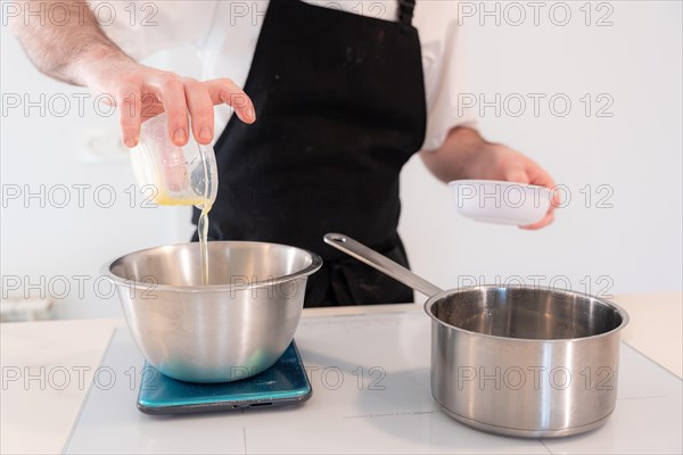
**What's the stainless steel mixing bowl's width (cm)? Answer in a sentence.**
The stainless steel mixing bowl is approximately 17.7 centimetres in width.

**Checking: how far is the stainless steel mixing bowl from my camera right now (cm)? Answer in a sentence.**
The distance between the camera and the stainless steel mixing bowl comes out to 107.8 centimetres.

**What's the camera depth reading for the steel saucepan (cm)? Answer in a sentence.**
The camera is separated from the steel saucepan by 101.7 centimetres.

